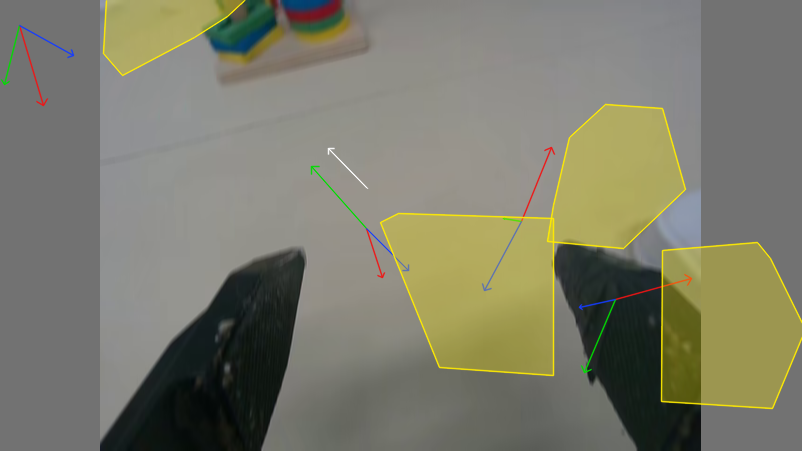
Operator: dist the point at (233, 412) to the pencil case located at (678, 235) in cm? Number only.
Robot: 18.2
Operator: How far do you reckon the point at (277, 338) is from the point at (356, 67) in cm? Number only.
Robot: 28.7
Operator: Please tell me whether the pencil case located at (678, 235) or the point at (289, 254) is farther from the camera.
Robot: pencil case located at (678, 235)
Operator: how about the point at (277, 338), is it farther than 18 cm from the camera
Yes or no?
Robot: no
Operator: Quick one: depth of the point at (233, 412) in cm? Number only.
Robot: 6.1
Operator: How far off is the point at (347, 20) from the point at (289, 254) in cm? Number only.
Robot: 29.6
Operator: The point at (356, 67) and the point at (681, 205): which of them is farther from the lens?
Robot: point at (356, 67)
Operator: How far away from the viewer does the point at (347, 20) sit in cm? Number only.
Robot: 32.4
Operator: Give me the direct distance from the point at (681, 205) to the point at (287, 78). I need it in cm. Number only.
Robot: 29.5
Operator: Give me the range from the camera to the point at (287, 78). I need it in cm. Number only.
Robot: 31.8
